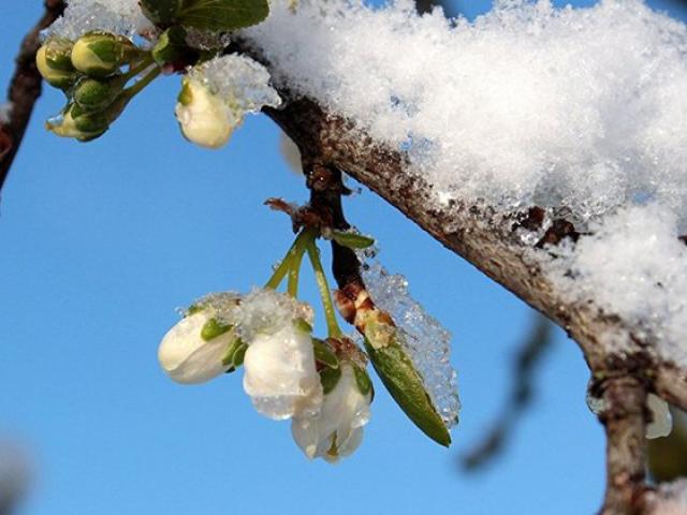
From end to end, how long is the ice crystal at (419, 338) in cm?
1.8 cm
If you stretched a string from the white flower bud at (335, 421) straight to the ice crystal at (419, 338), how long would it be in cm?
1.3 cm
